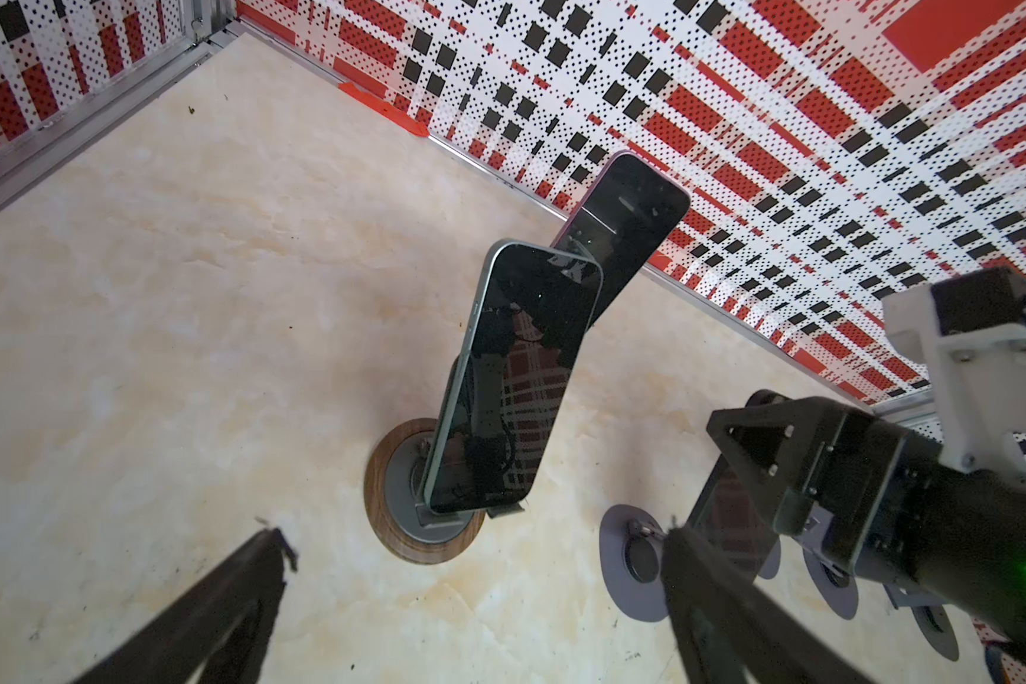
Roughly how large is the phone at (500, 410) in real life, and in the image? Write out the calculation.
True size ≈ 14.6 cm
Edges: (470, 510), (551, 248)
Apparent size = √((551 − 470)² + (510 − 248)²) = 274 px
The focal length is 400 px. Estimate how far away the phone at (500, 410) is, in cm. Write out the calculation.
Distance from the camera = focal length × true size ÷ apparent size = 400 × 14.6 ÷ 274 = 21.3 cm
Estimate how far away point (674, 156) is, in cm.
50.8
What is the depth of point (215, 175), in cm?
33.4
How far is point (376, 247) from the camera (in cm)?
37.6
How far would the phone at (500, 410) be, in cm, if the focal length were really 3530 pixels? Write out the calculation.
Distance from the camera = focal length × true size ÷ apparent size = 3530 × 14.6 ÷ 274 = 188.1 cm
